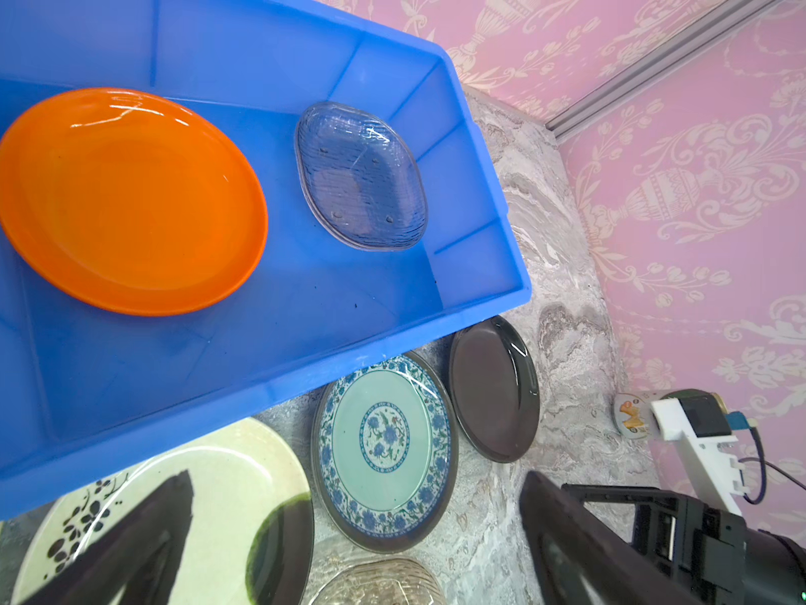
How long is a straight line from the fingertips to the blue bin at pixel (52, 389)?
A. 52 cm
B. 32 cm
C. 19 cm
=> C
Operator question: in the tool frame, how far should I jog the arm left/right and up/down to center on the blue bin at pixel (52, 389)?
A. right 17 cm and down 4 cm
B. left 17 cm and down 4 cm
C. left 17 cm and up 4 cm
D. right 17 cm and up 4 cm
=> B
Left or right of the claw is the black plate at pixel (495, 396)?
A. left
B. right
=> B
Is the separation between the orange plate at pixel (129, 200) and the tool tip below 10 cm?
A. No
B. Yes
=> A
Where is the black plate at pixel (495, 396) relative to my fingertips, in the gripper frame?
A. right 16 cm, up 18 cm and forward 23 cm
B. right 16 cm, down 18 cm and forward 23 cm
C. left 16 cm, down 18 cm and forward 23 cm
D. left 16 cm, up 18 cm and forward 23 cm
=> B
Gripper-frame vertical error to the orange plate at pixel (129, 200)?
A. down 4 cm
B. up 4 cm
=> B
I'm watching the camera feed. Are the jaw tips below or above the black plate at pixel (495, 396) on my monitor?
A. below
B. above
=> A
